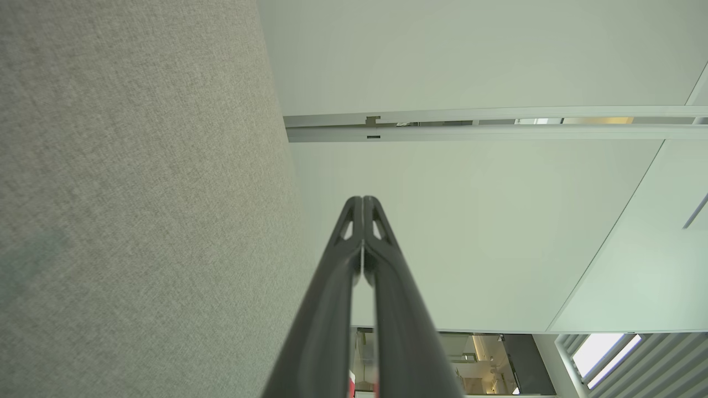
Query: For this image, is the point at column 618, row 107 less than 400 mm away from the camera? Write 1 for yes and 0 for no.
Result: 0
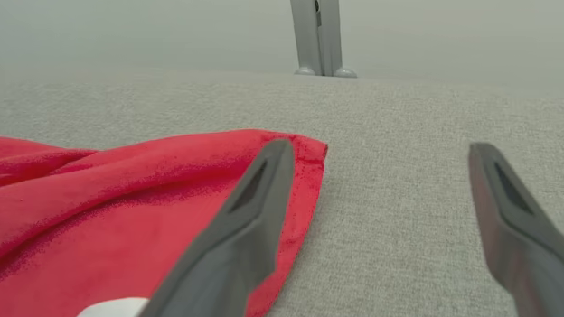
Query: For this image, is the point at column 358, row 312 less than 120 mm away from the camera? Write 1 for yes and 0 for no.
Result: 0
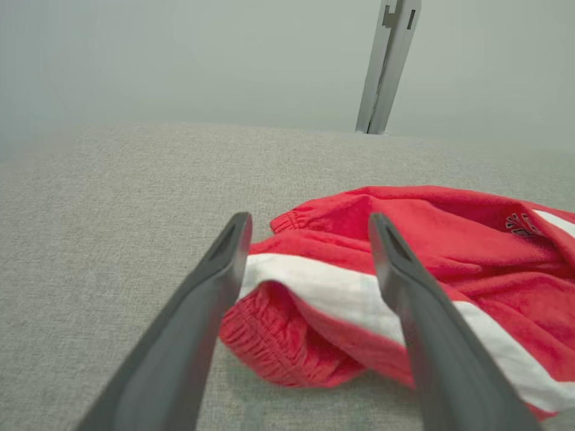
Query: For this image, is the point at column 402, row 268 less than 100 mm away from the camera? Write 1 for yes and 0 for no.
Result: 1
